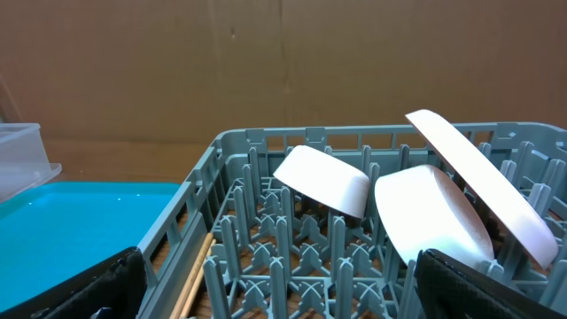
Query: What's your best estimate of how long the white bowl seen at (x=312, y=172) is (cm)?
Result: 9.9 cm
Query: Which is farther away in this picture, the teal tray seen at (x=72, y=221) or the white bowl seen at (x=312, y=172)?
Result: The teal tray
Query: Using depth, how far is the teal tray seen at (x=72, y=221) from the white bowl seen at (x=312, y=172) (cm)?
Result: 37.4 cm
